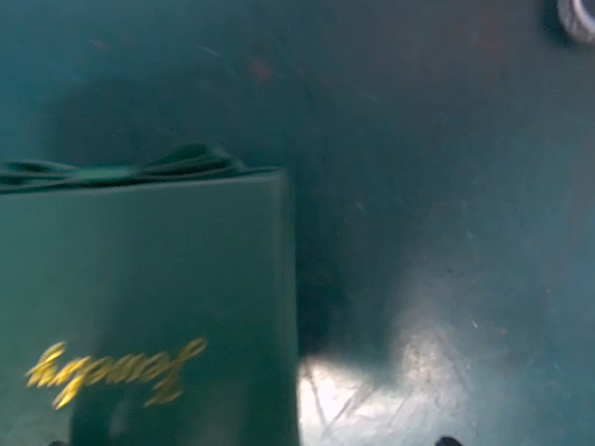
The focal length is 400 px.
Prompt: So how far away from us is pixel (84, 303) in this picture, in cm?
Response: 8.6 centimeters

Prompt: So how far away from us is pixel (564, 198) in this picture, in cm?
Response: 13.3 centimeters

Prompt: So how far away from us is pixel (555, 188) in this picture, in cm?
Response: 13.3 centimeters

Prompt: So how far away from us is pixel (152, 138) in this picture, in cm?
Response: 12.8 centimeters

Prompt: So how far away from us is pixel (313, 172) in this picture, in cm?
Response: 13.0 centimeters

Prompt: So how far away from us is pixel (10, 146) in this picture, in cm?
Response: 12.6 centimeters

